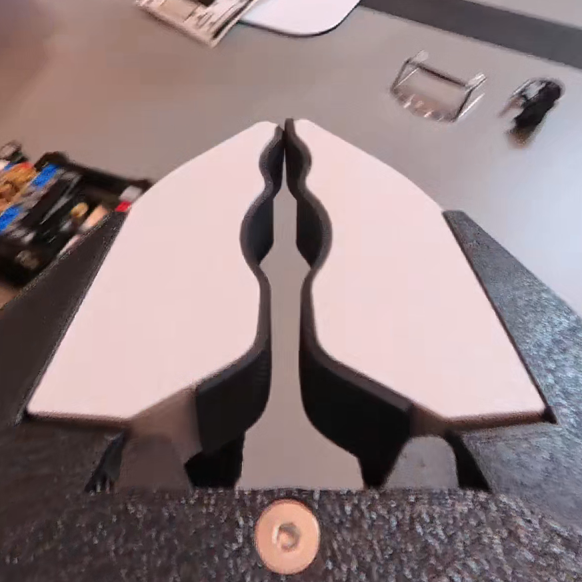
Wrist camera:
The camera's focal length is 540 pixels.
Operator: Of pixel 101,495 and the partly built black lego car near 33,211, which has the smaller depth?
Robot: pixel 101,495
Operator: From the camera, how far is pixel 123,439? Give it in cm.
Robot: approx. 6.8 cm
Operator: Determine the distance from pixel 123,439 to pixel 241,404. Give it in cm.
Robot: approx. 1.6 cm
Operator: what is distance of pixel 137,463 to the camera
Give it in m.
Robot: approx. 0.064 m
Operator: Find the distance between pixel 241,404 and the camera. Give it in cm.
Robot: approx. 7.7 cm
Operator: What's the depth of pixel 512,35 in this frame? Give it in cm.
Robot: approx. 34.2 cm
